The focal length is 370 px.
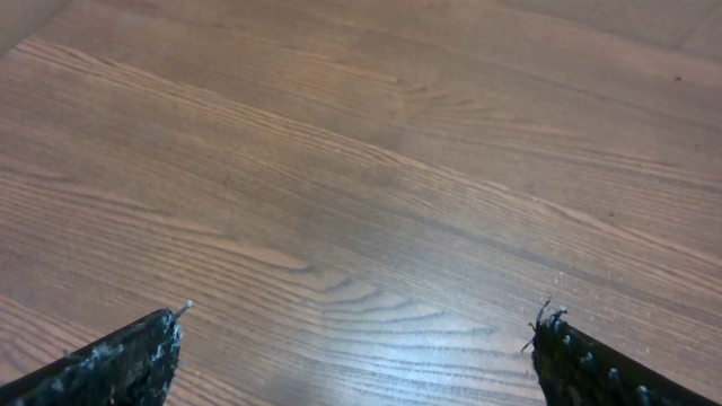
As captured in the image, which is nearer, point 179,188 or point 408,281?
point 408,281

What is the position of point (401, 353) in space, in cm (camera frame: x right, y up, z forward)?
(3.4, -13.3, 32.6)

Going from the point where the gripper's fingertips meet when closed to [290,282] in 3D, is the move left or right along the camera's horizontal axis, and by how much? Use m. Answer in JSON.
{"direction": "left", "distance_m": 0.067}

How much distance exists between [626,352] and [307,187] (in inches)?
13.86

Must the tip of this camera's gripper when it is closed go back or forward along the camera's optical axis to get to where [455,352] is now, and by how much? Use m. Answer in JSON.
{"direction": "forward", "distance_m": 0.234}

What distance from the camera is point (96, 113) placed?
1.389 ft

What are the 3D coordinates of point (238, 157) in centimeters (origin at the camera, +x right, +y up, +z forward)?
(-13.9, 5.2, 41.1)

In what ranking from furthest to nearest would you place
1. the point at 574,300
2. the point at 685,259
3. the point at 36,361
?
the point at 685,259 → the point at 574,300 → the point at 36,361

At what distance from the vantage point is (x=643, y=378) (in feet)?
0.208

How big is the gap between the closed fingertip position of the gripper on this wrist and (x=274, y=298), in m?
0.263

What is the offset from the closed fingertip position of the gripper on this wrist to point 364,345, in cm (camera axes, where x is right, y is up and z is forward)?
(0.3, -9.3, 23.1)

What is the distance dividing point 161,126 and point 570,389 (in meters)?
0.460

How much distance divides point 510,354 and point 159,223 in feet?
1.179

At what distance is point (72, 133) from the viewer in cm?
40.8

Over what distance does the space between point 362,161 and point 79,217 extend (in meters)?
0.295

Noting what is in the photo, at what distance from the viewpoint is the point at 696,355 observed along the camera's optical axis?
1.136 ft

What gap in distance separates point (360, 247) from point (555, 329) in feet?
0.947

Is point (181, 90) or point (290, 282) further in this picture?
point (181, 90)

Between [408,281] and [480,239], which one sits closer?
[408,281]

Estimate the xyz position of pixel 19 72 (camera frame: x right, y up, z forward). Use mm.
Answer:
(-418, 160, 444)

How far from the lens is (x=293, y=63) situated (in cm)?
49.1

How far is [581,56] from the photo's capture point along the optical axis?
1.820 feet

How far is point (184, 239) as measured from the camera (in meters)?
0.359

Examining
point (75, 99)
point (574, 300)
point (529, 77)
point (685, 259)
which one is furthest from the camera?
point (529, 77)

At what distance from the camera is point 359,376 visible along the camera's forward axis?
1.030ft

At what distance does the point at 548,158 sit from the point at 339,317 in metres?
0.318

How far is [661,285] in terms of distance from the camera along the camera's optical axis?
0.379m
